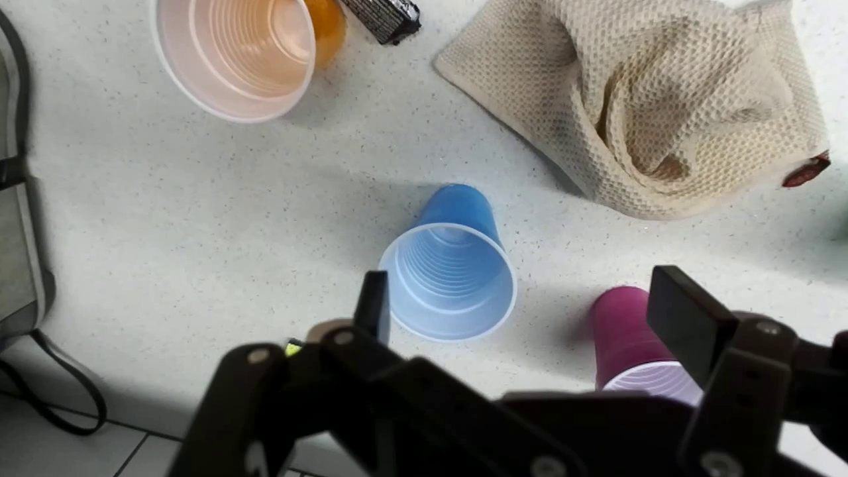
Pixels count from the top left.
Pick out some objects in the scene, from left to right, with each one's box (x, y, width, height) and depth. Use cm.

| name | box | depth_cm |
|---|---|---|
| gray bag | [0, 11, 107, 424] | 47.5 |
| orange plastic cup | [152, 0, 194, 123] | 31.0 |
| yellow object | [305, 0, 41, 68] | 30.6 |
| beige waffle cloth | [435, 0, 392, 219] | 31.9 |
| magenta plastic cup | [590, 287, 112, 118] | 34.8 |

